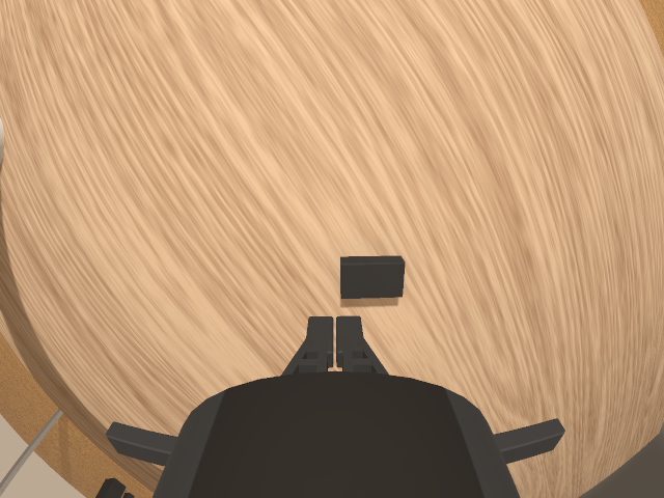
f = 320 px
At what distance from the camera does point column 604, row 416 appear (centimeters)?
39.4 cm or so.
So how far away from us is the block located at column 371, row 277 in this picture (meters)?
Somewhere near 0.274 m.
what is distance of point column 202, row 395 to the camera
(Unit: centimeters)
It's roughly 34.3 cm from the lens.
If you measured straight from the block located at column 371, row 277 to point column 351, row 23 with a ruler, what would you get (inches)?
About 8.9 in, straight-line.
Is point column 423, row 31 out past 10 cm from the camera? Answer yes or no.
yes
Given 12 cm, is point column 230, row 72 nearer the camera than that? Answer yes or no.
no
